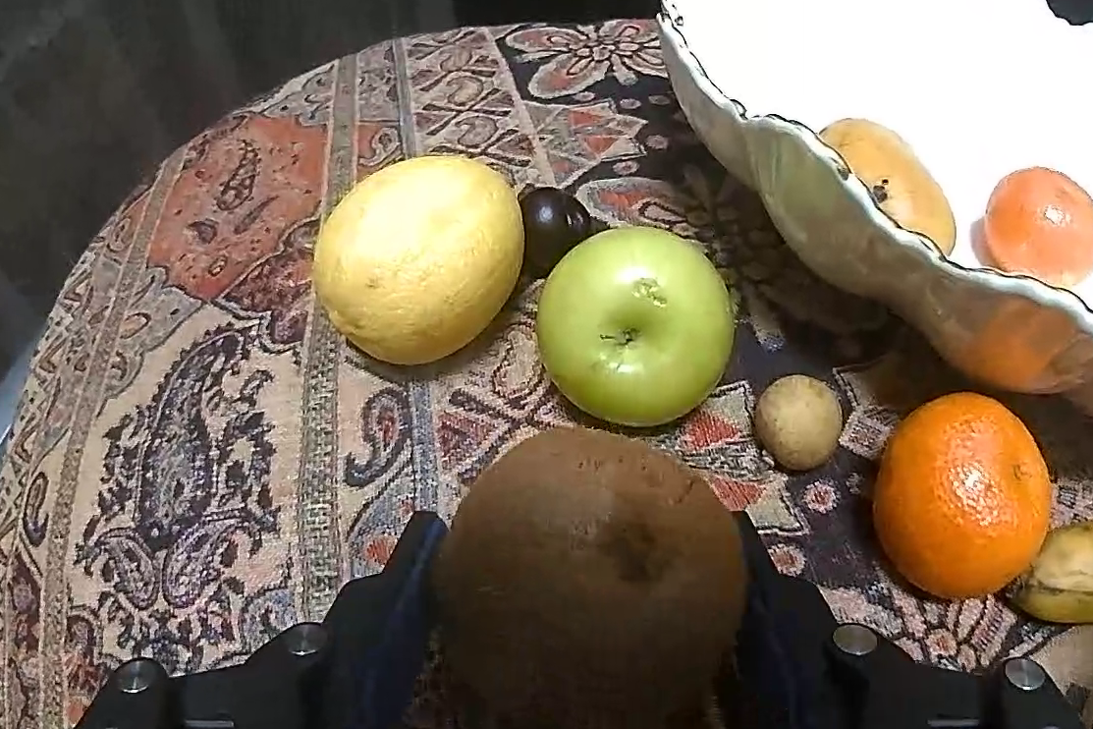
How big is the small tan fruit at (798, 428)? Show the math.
True span ≈ 2.4 cm
Edges: (798, 374), (798, 472)
Span in the image = 472 - 374 = 98 px
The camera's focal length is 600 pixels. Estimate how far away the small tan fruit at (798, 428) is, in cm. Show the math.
Distance = focal length · true span / span in the image = 600 · 2.4 / 98 = 14.7 cm
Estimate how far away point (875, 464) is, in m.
0.146
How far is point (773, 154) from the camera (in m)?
0.124
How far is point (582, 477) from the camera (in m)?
0.085
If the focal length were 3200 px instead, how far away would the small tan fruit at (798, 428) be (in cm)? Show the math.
Distance = focal length · true span / span in the image = 3200 · 2.4 / 98 = 78.4 cm
